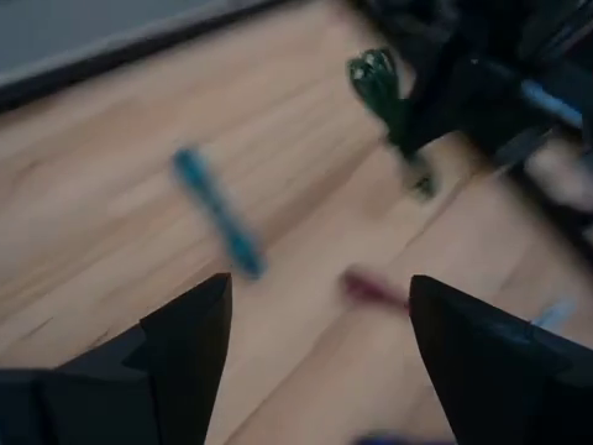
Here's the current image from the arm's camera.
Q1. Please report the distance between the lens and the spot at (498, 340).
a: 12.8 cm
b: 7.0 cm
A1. b

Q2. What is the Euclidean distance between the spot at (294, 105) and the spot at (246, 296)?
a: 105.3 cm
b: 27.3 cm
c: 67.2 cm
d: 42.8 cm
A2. b

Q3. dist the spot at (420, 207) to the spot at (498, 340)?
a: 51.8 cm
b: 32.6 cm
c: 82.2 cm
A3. a

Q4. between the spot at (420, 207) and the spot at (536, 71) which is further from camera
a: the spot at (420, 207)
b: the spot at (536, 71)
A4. a

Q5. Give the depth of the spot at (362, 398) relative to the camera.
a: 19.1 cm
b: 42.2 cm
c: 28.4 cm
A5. b

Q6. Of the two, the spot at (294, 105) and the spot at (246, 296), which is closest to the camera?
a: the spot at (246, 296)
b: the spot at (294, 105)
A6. a

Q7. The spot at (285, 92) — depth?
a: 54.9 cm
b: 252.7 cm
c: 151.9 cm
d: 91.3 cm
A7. a

